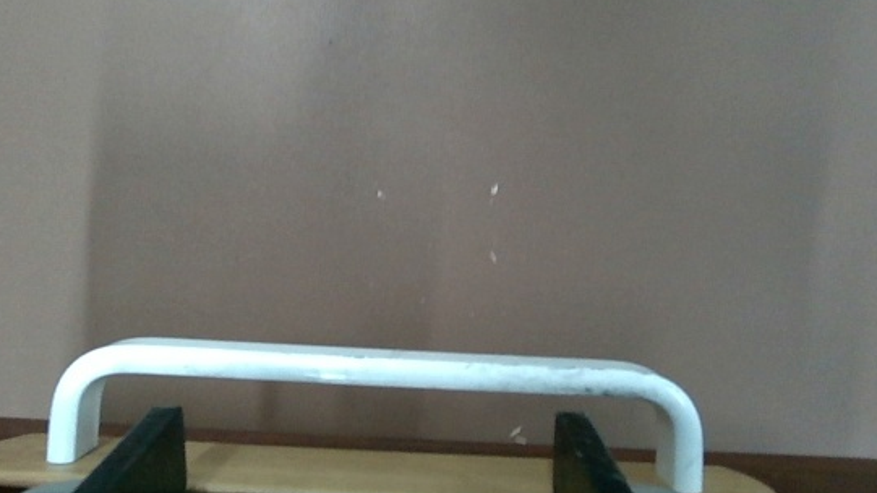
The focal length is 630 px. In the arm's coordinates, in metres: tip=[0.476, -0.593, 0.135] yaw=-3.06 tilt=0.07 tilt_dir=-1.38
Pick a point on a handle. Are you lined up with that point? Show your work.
Handle: pixel (370, 368)
Going straight down, the gripper lands at: (390, 328)
Error right in the image ≈ 0.001 m
Error up in the image ≈ 0.022 m (as if seen from straight overhead; perspective puts the point's pixel below the landing spot)
Image right, in the arm's axes = (cos(yaw), sin(yaw)) = (cos(-3.06), sin(-3.06)) = (-0.997, -0.082)
Image up, in the arm's axes = (-sin(yaw), cos(yaw)) = (0.082, -0.997)
Move = error right × image right + error up × image up = 0.001 × (-0.997, -0.082) + 0.022 × (0.082, -0.997) = (0.001, -0.022) m
Goal = tip + move = (0.476, -0.593) + (0.001, -0.022) = (0.477, -0.615) m
Distance to move = √(0.001² + (-0.022)²) = 0.022 m
Lined up (within 0.02 m)? 0.022 ≥ 0.02, so no
